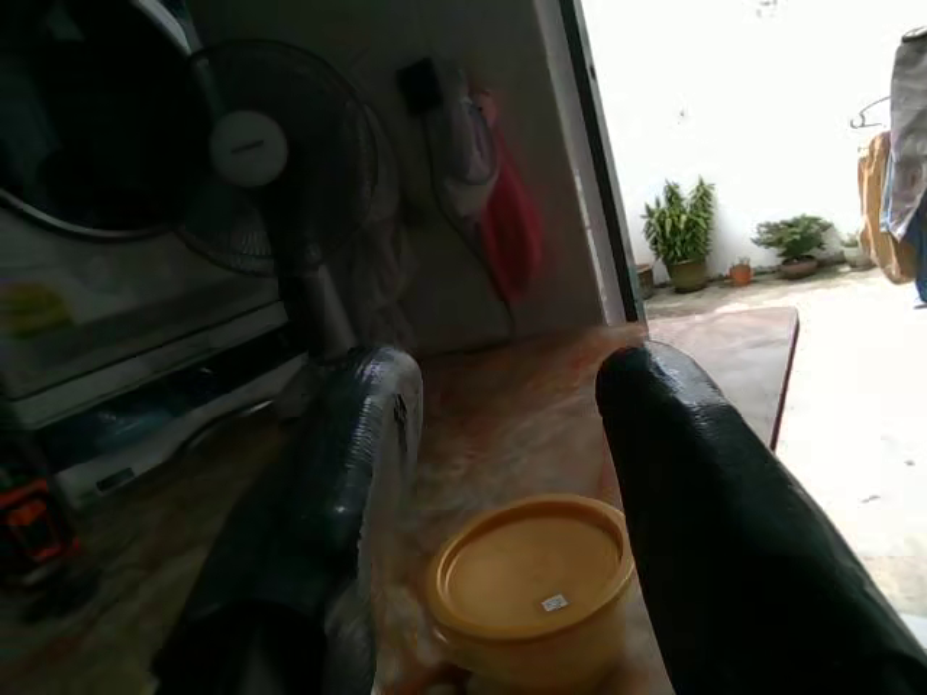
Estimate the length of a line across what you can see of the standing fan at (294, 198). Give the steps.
Physical size ≈ 26.1 cm
Edge pixels: (193, 192), (369, 204)
Size in the image = √((369 − 193)² + (204 − 192)²) = 176 px
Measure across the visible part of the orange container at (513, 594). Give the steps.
Physical size ≈ 11.5 cm
Edge pixels: (425, 594), (626, 594)
Size in the image = 626 − 425 = 201 px
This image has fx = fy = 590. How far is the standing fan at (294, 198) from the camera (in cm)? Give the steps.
Depth = focal length × physical size ÷ size in the image = 590 × 26.1 ÷ 176 = 87.5 cm
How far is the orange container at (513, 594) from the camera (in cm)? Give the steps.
Depth = focal length × physical size ÷ size in the image = 590 × 11.5 ÷ 201 = 33.8 cm
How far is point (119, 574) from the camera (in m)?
0.594
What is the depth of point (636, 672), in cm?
32.5
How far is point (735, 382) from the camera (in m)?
0.631
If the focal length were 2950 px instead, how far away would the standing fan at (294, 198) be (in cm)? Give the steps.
Depth = focal length × physical size ÷ size in the image = 2950 × 26.1 ÷ 176 = 437.5 cm
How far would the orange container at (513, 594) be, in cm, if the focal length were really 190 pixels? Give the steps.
Depth = focal length × physical size ÷ size in the image = 190 × 11.5 ÷ 201 = 10.9 cm
